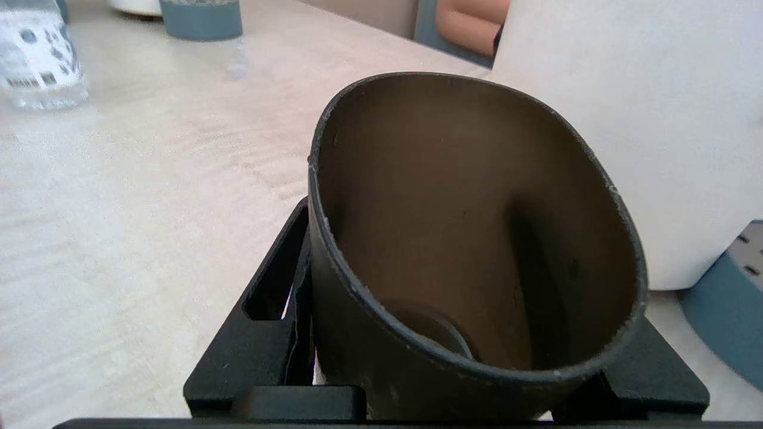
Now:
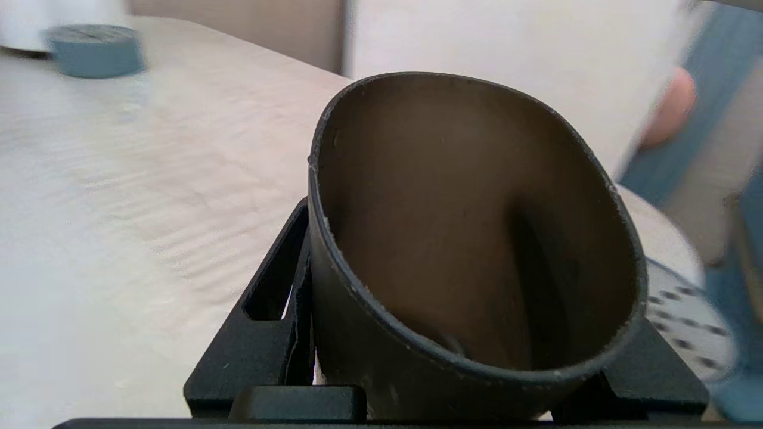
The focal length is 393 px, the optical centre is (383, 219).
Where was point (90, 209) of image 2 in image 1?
[215, 155]
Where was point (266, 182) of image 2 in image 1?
hidden
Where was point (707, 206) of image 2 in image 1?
out of view
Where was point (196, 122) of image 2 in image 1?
[299, 83]
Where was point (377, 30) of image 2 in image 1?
out of view
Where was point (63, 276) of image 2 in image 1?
[202, 212]
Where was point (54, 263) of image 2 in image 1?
[192, 200]
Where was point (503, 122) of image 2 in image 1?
on the gripper
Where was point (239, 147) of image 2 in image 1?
hidden
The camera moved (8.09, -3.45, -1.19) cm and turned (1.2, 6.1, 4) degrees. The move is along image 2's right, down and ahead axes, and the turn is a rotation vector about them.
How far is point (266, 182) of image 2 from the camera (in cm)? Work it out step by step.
Same point in image 1: hidden, so can't triangulate
Depth ≈ 48.4 cm
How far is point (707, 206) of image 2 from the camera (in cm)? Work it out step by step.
Same point in image 1: out of view, so can't triangulate
Depth ≈ 113.4 cm
